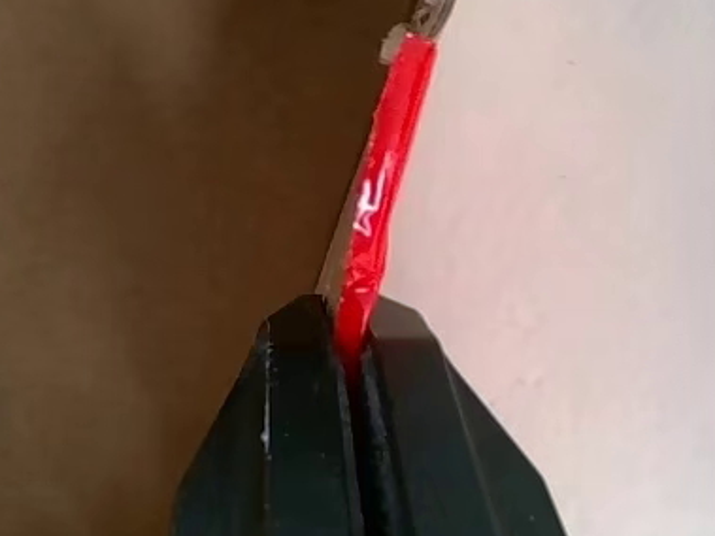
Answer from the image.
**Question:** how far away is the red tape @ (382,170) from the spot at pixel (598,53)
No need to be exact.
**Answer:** 9 cm

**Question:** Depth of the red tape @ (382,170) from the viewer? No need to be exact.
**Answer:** 8 cm

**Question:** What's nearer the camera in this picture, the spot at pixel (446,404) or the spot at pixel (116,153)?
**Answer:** the spot at pixel (446,404)

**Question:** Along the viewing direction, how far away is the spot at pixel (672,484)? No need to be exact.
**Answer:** 15 cm

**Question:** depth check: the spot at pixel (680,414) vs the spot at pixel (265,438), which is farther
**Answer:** the spot at pixel (680,414)

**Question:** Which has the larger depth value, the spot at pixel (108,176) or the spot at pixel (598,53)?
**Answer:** the spot at pixel (598,53)

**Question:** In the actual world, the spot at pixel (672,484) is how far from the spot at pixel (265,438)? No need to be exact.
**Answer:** 11 cm

